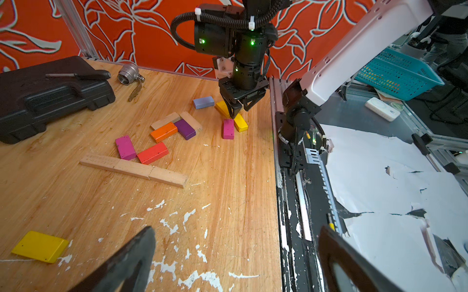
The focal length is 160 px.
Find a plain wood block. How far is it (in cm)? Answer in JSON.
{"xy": [171, 118], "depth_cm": 45.7}
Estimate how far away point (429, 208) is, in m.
0.389
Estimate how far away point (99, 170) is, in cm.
35.2
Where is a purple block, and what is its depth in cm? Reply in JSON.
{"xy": [125, 148], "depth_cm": 37.7}
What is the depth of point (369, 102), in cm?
62.9
